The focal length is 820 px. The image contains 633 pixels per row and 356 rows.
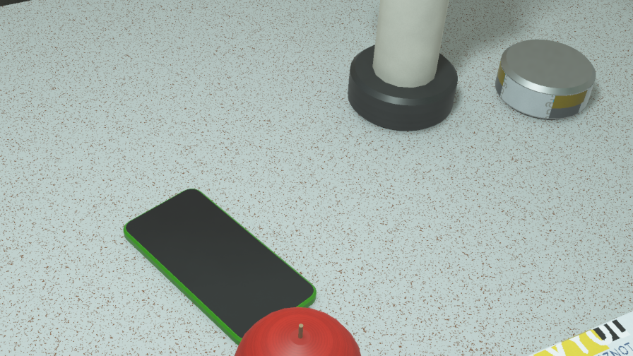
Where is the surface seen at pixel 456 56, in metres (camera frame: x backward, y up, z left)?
(-0.803, 0.119, -0.137)

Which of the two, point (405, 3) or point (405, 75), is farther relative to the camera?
point (405, 75)

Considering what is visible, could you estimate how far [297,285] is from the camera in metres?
0.568

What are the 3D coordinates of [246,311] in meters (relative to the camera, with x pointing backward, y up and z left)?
(-0.549, -0.089, 0.047)

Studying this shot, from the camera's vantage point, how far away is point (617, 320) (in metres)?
0.300

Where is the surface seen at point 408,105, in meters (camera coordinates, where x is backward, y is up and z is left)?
(-0.689, 0.061, -0.077)

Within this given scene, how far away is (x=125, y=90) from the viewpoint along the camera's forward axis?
737mm

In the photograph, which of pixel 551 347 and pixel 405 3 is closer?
pixel 551 347

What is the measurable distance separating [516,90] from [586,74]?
6.4cm

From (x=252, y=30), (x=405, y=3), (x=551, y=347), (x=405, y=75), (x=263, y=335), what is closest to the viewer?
(x=551, y=347)

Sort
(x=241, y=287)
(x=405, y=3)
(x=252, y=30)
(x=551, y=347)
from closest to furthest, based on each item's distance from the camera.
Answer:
(x=551, y=347) < (x=241, y=287) < (x=405, y=3) < (x=252, y=30)

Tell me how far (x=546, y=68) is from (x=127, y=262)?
1.318 feet

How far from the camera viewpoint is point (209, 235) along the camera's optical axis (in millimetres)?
599

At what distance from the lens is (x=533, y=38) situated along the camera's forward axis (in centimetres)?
83.4

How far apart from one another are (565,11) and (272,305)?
510mm

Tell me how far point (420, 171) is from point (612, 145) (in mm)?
177

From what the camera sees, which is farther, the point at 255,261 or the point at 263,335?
the point at 255,261

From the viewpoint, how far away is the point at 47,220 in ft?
2.012

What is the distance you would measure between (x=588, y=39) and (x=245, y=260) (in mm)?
462

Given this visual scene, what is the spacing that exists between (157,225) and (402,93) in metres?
0.235

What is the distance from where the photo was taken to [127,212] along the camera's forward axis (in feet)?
2.045

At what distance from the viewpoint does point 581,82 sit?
0.720 metres

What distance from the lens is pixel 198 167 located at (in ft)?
2.182
